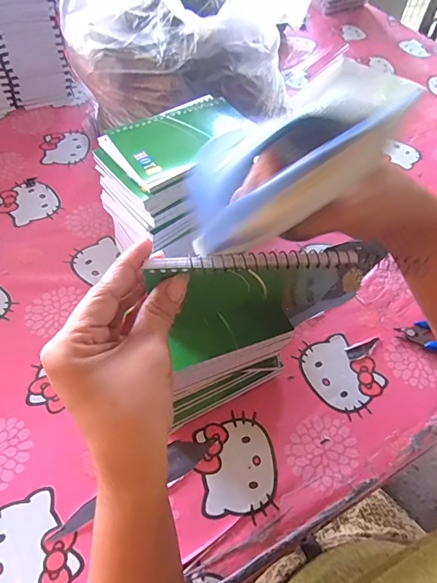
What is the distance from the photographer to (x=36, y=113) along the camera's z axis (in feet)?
2.117

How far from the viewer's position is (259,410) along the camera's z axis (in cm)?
37.9

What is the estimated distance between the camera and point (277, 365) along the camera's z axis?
0.356 metres

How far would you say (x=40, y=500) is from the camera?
1.073 feet

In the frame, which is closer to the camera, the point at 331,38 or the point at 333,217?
the point at 333,217

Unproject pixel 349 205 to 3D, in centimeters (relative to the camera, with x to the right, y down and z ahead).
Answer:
(8.1, -5.3, 24.1)

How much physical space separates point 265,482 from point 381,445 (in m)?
0.115

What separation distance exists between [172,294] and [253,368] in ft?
0.478

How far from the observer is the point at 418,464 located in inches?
45.57

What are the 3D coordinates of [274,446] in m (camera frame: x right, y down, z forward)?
(0.051, 0.143, 0.360)

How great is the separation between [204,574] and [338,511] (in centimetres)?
12.1

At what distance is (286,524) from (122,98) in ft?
1.621

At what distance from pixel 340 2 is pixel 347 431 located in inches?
39.41

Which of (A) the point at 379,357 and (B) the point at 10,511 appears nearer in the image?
(B) the point at 10,511

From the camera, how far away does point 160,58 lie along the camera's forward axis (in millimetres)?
447

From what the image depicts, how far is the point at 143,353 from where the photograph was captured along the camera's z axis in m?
0.209

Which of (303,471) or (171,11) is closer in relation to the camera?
(303,471)

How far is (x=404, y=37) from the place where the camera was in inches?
34.47

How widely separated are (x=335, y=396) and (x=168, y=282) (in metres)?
0.239

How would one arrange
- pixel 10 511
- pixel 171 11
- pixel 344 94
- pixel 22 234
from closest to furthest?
pixel 10 511
pixel 171 11
pixel 22 234
pixel 344 94

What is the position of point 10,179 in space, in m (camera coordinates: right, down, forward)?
(-0.293, -0.158, 0.551)

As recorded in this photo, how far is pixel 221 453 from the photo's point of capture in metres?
0.355

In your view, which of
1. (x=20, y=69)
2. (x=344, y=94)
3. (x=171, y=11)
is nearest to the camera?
(x=171, y=11)
